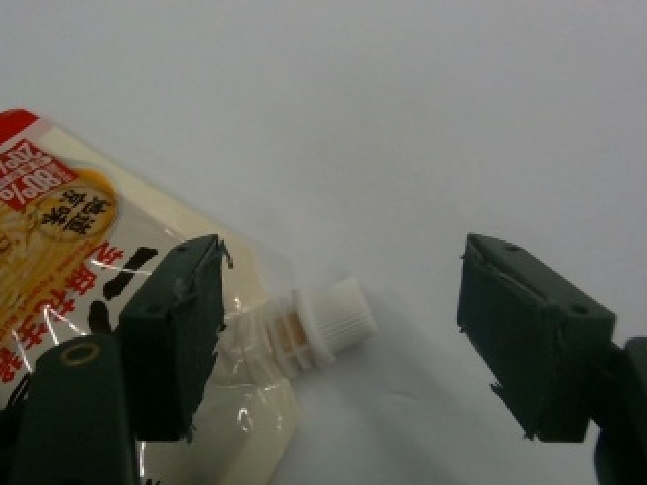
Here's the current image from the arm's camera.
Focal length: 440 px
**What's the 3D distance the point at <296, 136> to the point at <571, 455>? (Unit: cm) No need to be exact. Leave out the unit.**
13

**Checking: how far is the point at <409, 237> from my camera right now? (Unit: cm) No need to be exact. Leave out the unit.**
15

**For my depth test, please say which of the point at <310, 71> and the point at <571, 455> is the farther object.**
point at <310, 71>

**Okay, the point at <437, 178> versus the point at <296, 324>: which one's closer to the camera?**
point at <296, 324>

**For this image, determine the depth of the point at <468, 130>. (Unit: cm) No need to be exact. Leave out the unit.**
17

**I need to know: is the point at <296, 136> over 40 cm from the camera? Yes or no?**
No

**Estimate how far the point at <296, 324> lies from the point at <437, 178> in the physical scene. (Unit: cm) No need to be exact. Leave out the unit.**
7

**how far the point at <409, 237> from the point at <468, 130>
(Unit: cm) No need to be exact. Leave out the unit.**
5

